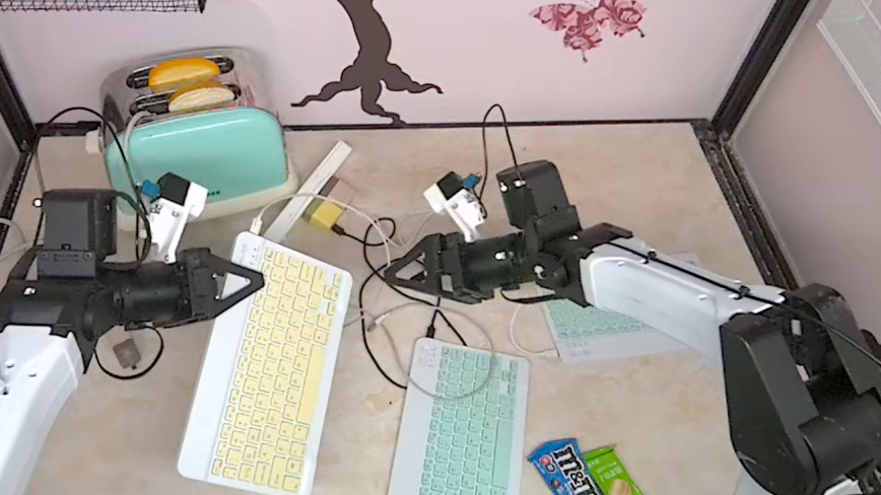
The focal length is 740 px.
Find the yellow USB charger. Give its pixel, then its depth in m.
(323, 213), 1.089 m
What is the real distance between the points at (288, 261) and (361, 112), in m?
0.518
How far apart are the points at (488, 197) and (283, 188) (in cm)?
31.5
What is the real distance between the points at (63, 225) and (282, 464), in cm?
32.3
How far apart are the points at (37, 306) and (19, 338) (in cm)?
3.3
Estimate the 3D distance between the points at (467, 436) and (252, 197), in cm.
44.8
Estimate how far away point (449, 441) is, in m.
0.892
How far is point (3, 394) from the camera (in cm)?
49.9
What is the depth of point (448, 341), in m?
0.980
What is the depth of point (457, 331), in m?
0.990
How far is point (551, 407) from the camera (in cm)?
92.1
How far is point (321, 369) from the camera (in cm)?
79.7
